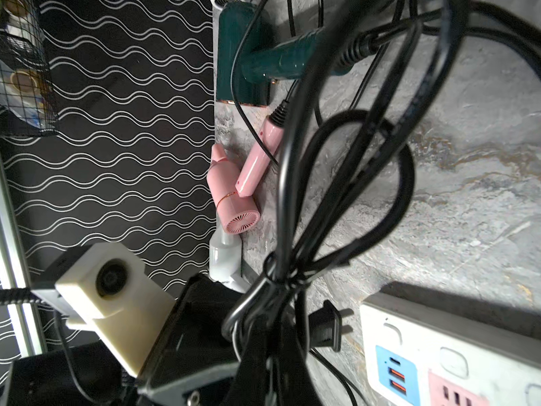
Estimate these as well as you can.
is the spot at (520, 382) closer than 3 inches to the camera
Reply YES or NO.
NO.

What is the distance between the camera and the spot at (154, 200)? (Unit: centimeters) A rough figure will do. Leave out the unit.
56

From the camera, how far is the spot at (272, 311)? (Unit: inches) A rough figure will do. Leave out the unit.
3

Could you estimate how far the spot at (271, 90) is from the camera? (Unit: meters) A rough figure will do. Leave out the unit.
0.33

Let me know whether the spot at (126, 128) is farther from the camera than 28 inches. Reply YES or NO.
NO.

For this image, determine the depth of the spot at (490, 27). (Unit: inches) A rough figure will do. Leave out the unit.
5

